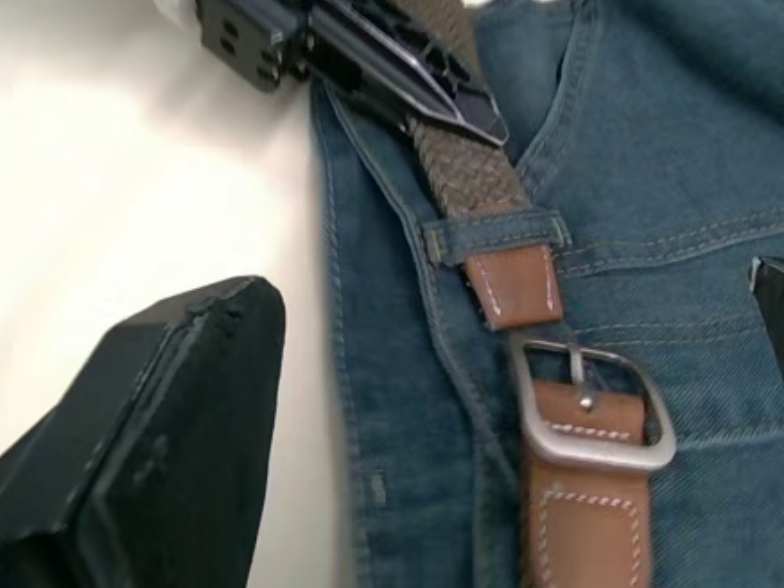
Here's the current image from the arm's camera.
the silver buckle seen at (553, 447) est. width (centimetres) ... 4
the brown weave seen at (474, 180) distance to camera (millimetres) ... 223
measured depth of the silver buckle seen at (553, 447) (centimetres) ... 17
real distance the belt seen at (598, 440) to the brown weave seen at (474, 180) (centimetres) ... 9
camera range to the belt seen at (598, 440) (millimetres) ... 175
